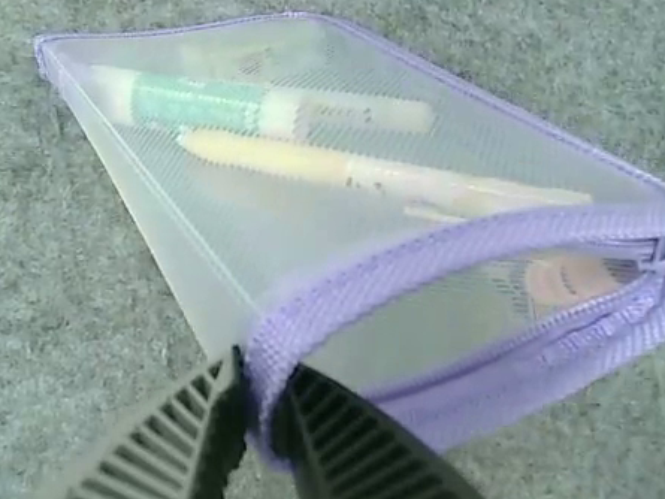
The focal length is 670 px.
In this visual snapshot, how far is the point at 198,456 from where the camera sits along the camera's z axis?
0.096 m

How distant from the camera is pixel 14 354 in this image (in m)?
0.258

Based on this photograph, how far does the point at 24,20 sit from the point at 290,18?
0.112 meters

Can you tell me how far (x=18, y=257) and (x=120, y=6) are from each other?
0.115m

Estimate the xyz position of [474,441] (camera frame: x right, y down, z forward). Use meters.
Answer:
(0.063, 0.085, 0.302)

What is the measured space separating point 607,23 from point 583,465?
21.7cm

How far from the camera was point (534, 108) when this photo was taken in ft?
1.091

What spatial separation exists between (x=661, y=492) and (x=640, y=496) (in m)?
0.011

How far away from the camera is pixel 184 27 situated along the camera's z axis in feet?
0.959

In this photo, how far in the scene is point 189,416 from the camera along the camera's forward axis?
0.105 m

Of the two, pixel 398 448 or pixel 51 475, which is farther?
pixel 51 475

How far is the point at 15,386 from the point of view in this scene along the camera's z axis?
0.841 ft

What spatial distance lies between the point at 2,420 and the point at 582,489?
250 mm

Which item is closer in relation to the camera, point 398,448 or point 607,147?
point 398,448

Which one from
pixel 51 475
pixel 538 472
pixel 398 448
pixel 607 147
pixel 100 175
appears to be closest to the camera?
pixel 398 448

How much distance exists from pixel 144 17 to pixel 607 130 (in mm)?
226

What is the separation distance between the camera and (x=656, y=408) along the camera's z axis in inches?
12.85

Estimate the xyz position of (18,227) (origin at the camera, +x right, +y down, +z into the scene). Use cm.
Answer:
(-12.5, -0.9, 26.5)

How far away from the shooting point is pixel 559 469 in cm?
31.0

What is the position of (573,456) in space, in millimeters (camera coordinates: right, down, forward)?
(109, 94, 312)

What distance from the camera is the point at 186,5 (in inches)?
11.61

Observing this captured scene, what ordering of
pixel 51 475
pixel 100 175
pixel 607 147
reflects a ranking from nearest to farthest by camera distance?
1. pixel 51 475
2. pixel 100 175
3. pixel 607 147

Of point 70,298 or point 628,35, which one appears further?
point 628,35
